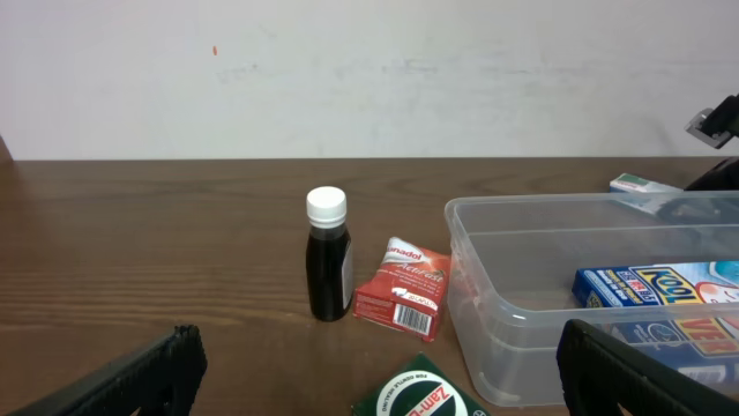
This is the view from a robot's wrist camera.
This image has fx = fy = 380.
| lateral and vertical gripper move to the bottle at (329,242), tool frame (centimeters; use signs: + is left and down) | 3.1, 7.5 |
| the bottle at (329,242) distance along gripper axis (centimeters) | 17.3 |
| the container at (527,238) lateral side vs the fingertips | right |
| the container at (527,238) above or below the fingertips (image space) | above |
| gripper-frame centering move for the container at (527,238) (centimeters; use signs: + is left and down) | -13.2, 9.1 |
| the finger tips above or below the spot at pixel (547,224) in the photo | below |
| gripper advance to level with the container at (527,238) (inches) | 8.0 |
